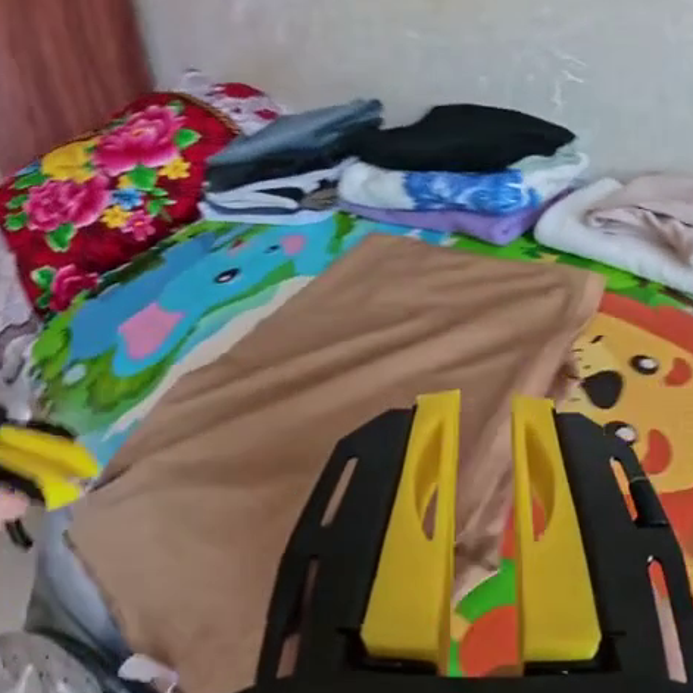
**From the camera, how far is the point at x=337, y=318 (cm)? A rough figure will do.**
Around 59 cm

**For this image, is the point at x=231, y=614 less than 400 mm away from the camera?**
Yes

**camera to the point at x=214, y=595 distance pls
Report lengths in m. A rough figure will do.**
Around 0.32 m

